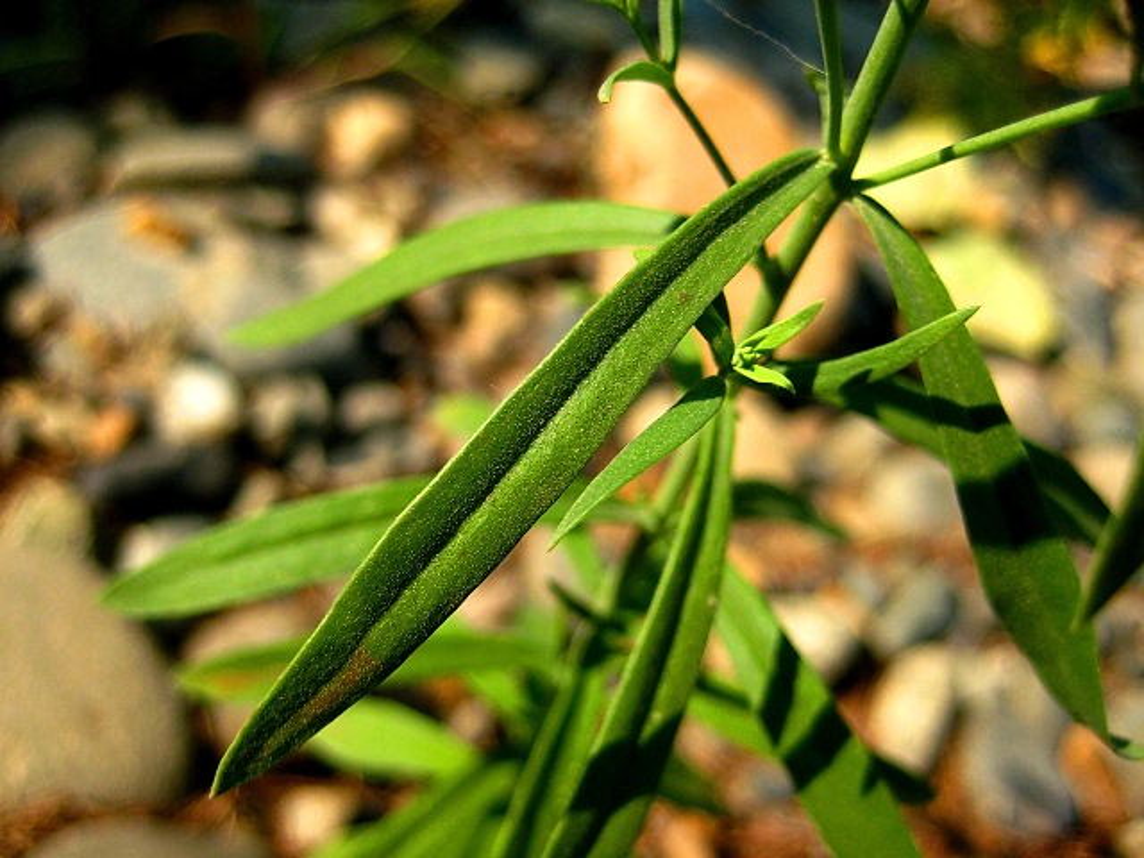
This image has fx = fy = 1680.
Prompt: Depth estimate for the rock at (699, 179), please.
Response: 284 millimeters

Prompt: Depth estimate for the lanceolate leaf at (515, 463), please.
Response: 126 millimeters

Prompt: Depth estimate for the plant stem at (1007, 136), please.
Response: 134 millimeters

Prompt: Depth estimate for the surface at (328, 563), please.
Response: 160 millimeters

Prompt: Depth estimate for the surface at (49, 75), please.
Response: 285 millimeters

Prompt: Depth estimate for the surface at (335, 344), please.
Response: 261 millimeters

